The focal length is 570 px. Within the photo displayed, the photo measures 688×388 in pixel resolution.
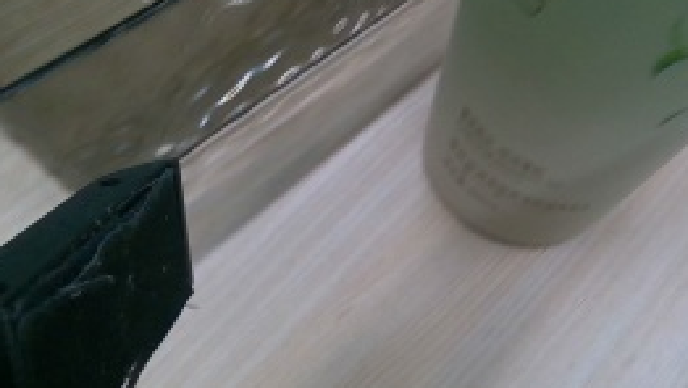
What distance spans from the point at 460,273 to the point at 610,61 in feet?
0.36

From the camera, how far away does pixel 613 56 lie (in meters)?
0.11

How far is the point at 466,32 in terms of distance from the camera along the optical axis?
0.15m

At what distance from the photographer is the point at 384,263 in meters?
0.21

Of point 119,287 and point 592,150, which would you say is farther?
point 592,150

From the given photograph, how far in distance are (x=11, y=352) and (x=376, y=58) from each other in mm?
200

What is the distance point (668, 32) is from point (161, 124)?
156mm

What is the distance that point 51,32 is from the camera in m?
0.24

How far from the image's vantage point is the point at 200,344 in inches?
7.76

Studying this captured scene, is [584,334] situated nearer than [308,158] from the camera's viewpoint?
Yes

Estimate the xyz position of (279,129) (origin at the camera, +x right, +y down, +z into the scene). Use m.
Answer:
(-0.025, -0.026, 0.228)

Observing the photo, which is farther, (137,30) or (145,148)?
(145,148)

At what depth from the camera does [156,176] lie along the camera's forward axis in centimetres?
8.7

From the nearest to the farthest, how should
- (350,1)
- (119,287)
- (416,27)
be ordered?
(119,287), (350,1), (416,27)

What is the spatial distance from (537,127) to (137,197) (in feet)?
0.33

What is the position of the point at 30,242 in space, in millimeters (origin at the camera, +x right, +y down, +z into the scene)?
(-36, 5, 71)

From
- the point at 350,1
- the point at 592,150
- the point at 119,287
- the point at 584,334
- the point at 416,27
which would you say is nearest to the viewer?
the point at 119,287

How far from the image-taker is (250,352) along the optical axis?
19.6cm

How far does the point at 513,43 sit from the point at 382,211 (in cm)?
9.9

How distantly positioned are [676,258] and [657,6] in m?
0.14

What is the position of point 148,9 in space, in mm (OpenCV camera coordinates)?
(-51, -49, 154)

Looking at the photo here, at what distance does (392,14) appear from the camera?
24.9 centimetres

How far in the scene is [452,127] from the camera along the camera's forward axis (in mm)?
178
